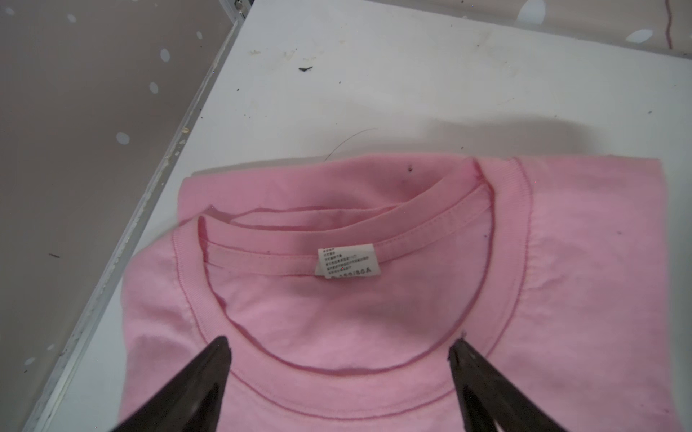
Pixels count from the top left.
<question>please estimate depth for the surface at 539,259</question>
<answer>11.9 cm</answer>
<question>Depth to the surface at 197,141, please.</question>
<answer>18.7 cm</answer>
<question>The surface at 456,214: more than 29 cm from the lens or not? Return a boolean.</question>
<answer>False</answer>
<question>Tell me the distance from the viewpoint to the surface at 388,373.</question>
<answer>12.3 cm</answer>
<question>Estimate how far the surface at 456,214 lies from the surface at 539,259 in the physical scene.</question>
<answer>4.3 cm</answer>
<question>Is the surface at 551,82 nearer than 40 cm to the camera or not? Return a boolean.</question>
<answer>True</answer>
